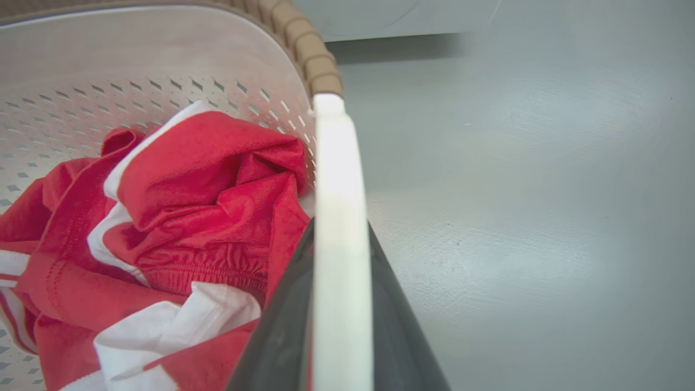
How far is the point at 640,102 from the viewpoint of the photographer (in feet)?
0.645

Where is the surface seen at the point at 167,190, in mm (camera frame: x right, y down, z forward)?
(-98, -14, 146)

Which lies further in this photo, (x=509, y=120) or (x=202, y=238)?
(x=509, y=120)

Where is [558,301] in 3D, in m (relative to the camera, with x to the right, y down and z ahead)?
(0.149, 0.059, 0.183)

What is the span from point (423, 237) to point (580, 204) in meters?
0.117

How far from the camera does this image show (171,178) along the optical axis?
14.3 cm

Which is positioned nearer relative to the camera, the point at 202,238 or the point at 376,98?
the point at 202,238

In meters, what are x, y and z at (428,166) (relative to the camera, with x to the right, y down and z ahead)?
(0.066, -0.040, 0.214)

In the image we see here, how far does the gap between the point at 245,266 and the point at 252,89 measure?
102mm

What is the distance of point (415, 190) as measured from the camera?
0.212 meters

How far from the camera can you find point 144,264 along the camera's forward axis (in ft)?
0.487

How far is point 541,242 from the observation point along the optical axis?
7.62 inches

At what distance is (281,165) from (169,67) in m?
0.081

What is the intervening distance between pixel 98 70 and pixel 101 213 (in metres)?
0.086

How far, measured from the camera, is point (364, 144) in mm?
223

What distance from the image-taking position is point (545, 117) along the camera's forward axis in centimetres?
20.6

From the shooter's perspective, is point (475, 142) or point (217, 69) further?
point (475, 142)

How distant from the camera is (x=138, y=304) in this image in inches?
5.36

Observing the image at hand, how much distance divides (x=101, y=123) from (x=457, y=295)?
0.925ft

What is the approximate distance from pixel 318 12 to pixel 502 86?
156 mm

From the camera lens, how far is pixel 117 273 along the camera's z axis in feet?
0.521
